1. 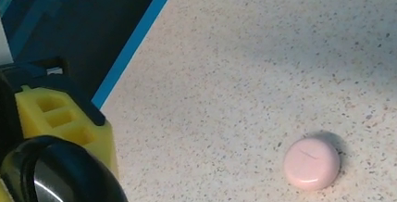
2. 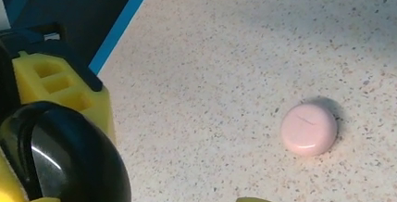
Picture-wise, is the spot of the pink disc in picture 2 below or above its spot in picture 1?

above

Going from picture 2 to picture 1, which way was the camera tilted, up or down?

up

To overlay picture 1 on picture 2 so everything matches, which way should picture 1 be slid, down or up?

up

